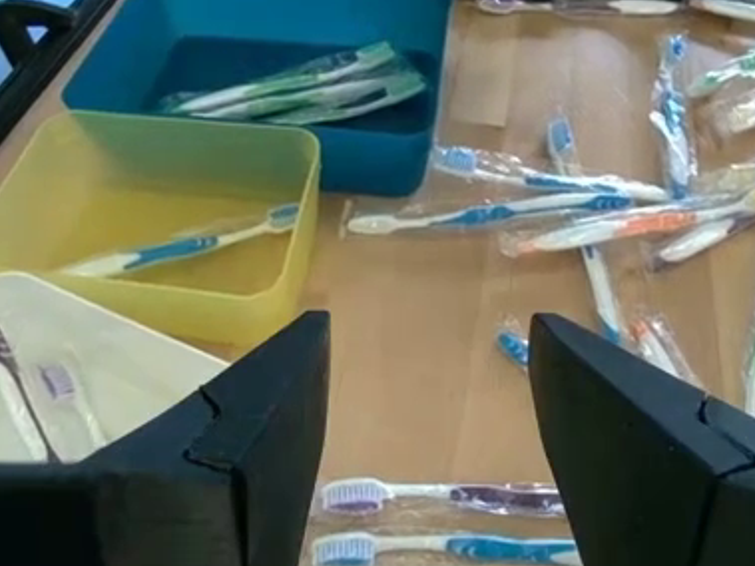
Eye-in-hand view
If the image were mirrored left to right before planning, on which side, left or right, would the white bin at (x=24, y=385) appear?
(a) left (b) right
b
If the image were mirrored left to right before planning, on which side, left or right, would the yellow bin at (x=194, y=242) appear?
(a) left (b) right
b
